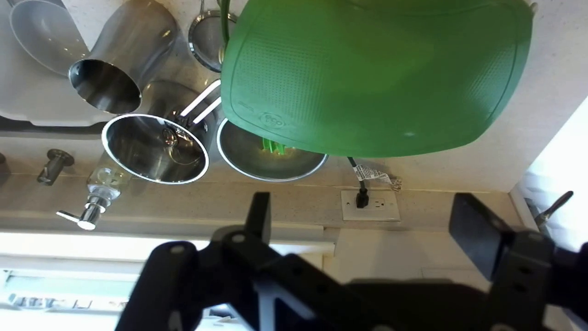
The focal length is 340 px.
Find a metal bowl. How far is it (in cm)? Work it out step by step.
Position in the image: (270, 167)
Endpoints: (217, 140), (311, 174)
Size in the image = sqrt((311 - 217)**2 + (174 - 140)**2) = 100 px
Real size ~ 18.5 cm
Distance = focal length * real size / size in the image = 340 * 18.5 / 100 = 62.9 cm
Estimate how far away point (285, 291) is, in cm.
8.5
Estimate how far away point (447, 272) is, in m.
0.65
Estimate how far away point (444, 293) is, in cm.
9.1
